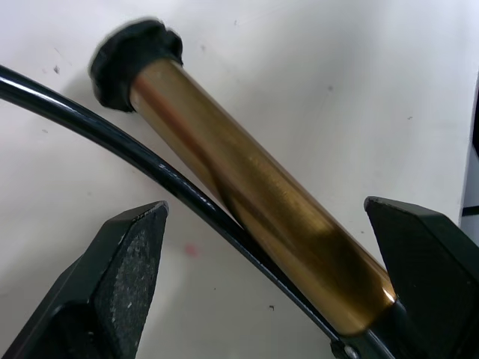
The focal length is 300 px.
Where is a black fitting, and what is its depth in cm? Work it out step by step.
Location: (145, 41)
Endpoints: (96, 97), (167, 29)
Size in the image = √((167 - 96)² + (97 - 29)²) = 98 px
Physical size ≈ 4.4 cm
Distance from the camera = focal length × physical size / size in the image = 300 × 4.4 / 98 = 13.5 cm
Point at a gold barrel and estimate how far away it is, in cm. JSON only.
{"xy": [337, 274], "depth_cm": 9.4}
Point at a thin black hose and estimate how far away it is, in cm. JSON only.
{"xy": [19, 90], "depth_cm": 8.2}
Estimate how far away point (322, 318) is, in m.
0.104
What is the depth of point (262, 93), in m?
0.185
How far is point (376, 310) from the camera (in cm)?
9.2
